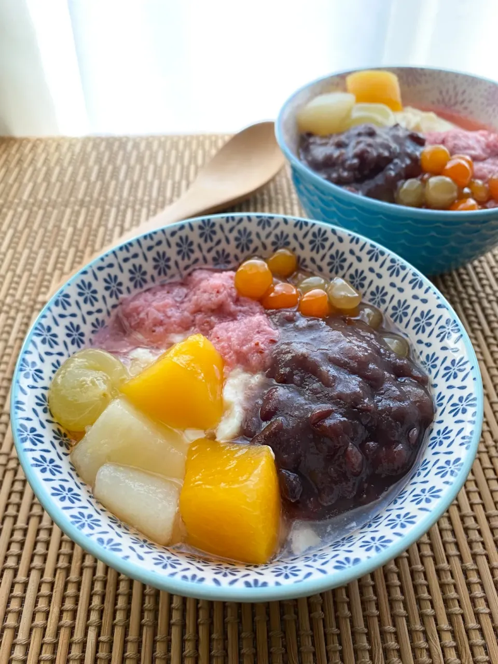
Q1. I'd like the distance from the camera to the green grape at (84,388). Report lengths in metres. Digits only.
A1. 0.233

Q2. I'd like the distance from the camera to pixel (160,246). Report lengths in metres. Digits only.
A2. 0.283

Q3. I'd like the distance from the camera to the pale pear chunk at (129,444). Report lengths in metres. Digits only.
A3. 0.226

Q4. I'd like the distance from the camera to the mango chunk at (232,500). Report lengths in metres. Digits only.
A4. 0.205

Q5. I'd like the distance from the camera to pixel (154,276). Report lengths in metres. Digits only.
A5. 0.286

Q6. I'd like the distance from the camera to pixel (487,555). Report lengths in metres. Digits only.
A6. 0.241

